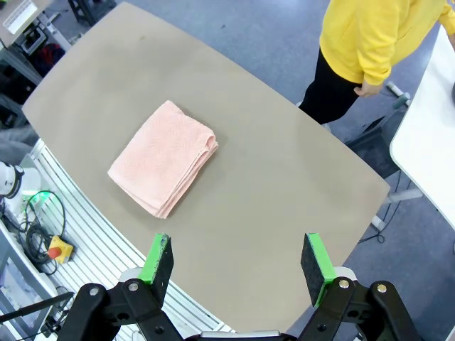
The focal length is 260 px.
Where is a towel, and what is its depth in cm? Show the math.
Pixel: (160, 163)
Edges: (133, 198), (192, 118)
Size in pixels = √((192 - 133)² + (198 - 118)²) = 99 px
Physical size ≈ 25.3 cm
Depth = focal length · physical size / size in pixels = 260 · 25.3 / 99 = 66.4 cm
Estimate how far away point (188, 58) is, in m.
0.758
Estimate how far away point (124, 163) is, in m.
0.634
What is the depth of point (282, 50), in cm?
173.9
